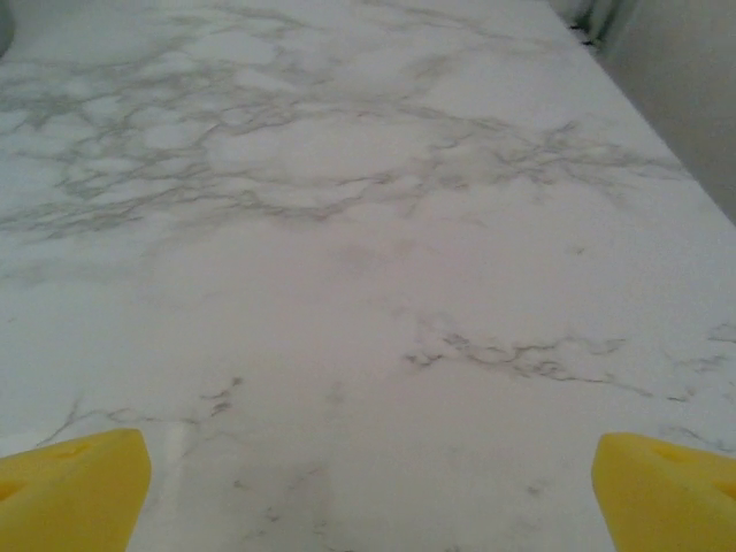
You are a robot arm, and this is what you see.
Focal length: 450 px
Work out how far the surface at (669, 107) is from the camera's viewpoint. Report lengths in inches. 14 inches
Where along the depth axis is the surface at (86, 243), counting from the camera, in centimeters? 19 centimeters
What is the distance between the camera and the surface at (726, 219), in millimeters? 253 millimeters
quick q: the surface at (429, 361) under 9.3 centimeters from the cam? no
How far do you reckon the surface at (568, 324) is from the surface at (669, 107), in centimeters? 28 centimeters
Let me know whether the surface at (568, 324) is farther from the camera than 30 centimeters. no
